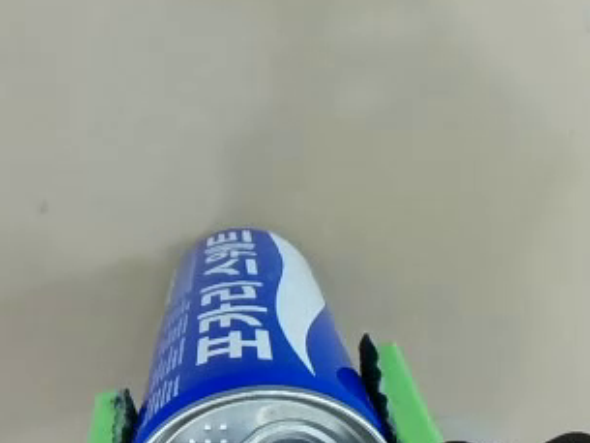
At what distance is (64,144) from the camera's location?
22.6 centimetres

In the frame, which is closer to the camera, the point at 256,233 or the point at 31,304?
the point at 256,233

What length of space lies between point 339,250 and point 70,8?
123mm

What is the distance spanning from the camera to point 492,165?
0.795ft

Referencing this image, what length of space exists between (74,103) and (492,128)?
14.4cm

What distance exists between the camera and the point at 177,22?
0.22 meters

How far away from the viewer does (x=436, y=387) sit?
0.852 feet

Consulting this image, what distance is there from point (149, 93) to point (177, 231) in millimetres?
48

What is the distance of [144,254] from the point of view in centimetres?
23.7

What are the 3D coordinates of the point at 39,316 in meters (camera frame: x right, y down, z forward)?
(-0.091, 0.035, 0.239)

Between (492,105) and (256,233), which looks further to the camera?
(492,105)

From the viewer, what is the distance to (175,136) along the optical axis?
22.9 centimetres

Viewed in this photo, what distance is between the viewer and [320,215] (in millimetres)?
240

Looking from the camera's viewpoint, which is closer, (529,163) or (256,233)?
(256,233)

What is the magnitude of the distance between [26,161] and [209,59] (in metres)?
0.07

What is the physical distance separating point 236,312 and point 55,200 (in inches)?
4.48

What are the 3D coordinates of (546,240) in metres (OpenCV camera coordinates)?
(0.094, 0.007, 0.251)

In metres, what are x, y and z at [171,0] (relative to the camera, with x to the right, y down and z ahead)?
(-0.040, -0.072, 0.219)

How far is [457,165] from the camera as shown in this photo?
0.791 ft

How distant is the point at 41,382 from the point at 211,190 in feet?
0.32

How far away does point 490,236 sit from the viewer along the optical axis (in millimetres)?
248
